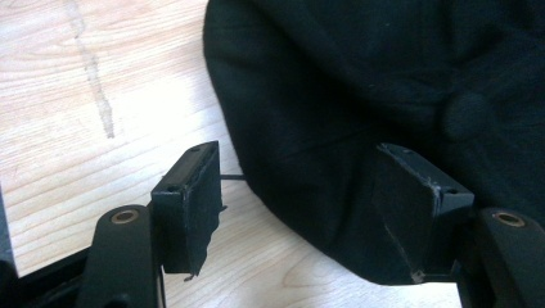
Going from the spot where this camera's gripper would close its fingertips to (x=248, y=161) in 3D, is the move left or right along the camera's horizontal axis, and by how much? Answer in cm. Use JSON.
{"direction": "left", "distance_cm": 2.4}

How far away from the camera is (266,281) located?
0.570 feet

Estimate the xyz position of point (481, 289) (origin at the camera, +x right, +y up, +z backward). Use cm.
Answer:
(4.7, -3.1, -6.3)

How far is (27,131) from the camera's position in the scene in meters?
0.20

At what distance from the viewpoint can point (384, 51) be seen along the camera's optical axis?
0.17 meters

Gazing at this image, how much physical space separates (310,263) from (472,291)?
120mm

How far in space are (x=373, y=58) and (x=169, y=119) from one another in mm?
145

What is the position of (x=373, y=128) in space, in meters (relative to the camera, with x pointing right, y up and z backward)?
(0.058, 0.015, -0.160)

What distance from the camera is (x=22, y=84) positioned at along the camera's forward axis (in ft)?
0.69

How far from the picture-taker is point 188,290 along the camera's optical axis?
17.3 centimetres

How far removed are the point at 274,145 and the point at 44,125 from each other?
17.4 centimetres

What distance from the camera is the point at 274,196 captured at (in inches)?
6.39

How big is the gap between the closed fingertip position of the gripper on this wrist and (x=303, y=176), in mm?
42

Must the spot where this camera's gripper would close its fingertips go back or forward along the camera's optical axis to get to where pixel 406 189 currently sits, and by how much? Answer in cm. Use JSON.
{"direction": "back", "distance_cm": 3.2}

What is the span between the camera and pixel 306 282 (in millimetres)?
173

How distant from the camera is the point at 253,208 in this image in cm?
18.6

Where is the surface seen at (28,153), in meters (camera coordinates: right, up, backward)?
(-0.173, 0.001, -0.196)

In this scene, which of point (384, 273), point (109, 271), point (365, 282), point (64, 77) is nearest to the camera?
point (109, 271)

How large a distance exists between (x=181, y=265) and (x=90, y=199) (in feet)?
0.49

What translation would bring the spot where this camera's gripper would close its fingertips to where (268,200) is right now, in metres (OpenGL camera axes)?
(-0.012, -0.020, -0.051)

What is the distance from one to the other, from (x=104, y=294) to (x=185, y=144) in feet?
0.51

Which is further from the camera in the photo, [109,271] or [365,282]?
[365,282]

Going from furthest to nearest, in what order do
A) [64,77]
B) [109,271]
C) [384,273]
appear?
[64,77] → [384,273] → [109,271]

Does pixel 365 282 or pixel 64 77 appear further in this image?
pixel 64 77

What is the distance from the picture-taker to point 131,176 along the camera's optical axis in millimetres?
192

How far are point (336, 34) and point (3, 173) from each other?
0.24m

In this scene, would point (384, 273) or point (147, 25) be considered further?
point (147, 25)
